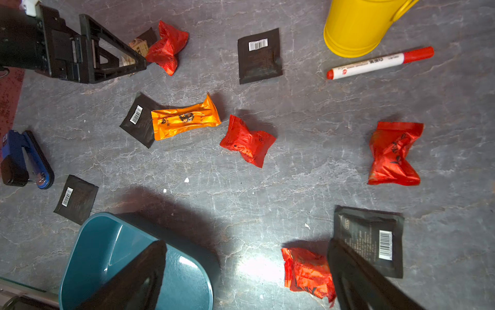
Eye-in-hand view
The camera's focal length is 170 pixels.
If this picture were projected onto a translucent screen, which side would the black packet at (x=370, y=230) be on for someone watching from behind it: right or left?

left

Would shifting the gripper slightly leftward, as seen by the camera, bring it nearer to the red foil pouch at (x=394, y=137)?

no

